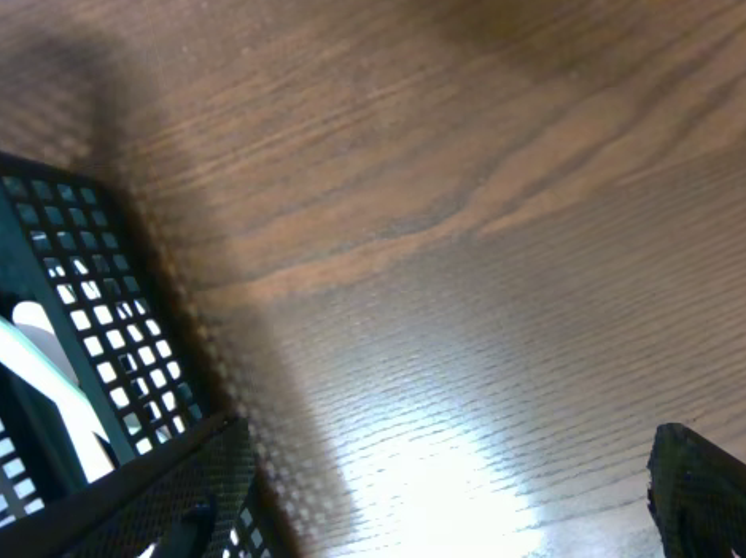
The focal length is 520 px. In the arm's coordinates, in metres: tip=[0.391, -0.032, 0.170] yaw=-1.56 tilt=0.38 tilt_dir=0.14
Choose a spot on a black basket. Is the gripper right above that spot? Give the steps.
Black basket: at (40, 242)
Where the gripper would land: (466, 316)
Error right in the image ~ -0.177 m
Error up in the image ~ 0.039 m
Image right, in the arm's axes = (cos(yaw), sin(yaw)) = (cos(-1.56), sin(-1.56)) = (0.011, -1.000)
Image up, in the arm's axes = (-sin(yaw), cos(yaw)) = (1.000, 0.011)
Move = error right * image right + error up * image up = -0.177 * (0.011, -1.000) + 0.039 * (1.000, 0.011) = (0.037, 0.177) m
Target = tip + move = (0.391, -0.032) + (0.037, 0.177) = (0.428, 0.145) m
Distance to move = sqrt(0.037**2 + 0.177**2) = 0.181 m
Lined up (within 0.02 m)? 0.181 >= 0.02, so no
